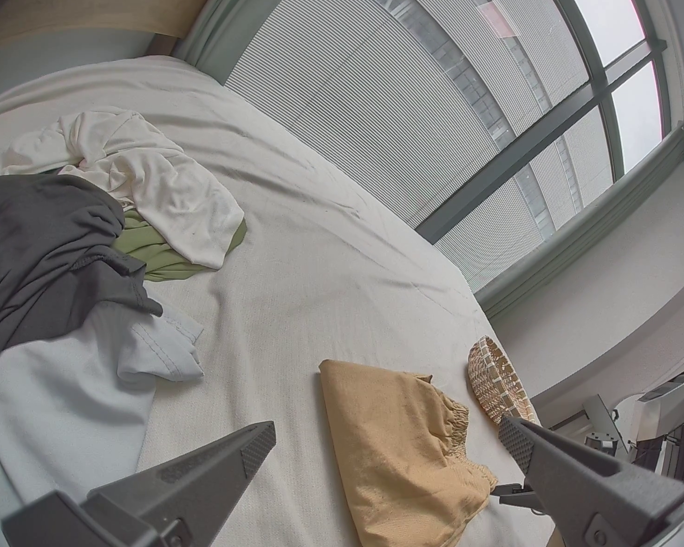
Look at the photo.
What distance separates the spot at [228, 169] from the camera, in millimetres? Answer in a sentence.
Measured from the camera, the spot at [228, 169] is 430 mm away.
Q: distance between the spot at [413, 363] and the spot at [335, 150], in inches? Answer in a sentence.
A string stretched from the spot at [413, 363] to the spot at [335, 150] would measure 42.0 in.
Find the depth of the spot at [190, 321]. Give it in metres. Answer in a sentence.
Relative to the camera, the spot at [190, 321] sits at a depth of 0.214 m.
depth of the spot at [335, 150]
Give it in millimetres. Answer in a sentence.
The spot at [335, 150] has a depth from the camera of 1128 mm.
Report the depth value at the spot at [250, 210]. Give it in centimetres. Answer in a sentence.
Seen from the camera, the spot at [250, 210] lies at a depth of 40.0 cm.
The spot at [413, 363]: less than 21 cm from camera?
Nope.
